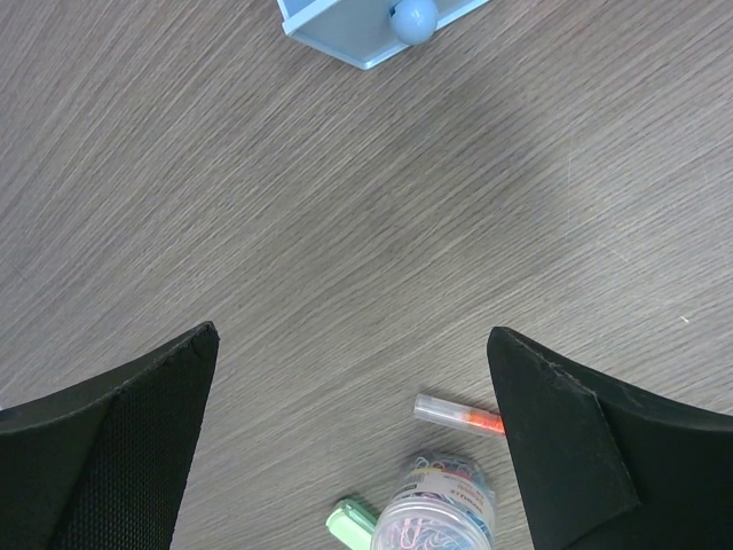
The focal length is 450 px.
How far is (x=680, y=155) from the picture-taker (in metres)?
0.19

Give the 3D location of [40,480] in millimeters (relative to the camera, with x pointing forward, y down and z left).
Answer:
(66, 30, 49)

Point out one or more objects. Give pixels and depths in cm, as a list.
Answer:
- red pen (458, 415): 24.1 cm

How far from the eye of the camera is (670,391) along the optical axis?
0.21m

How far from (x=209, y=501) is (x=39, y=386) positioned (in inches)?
6.68

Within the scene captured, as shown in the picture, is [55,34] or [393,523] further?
[55,34]

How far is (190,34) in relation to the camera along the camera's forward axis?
249 millimetres

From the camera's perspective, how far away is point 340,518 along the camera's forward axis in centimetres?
27.5

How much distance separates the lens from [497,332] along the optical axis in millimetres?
143

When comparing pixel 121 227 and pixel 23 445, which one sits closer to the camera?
pixel 23 445

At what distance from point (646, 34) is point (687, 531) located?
0.20 metres

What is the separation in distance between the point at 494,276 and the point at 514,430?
112 mm

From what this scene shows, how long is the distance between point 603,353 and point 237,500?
261 millimetres

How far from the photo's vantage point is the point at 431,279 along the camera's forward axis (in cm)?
23.8

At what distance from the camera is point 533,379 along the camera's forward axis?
113mm

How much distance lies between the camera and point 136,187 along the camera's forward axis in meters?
0.28

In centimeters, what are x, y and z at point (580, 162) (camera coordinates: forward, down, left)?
(20.3, -5.3, -9.7)

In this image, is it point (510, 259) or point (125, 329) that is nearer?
point (510, 259)
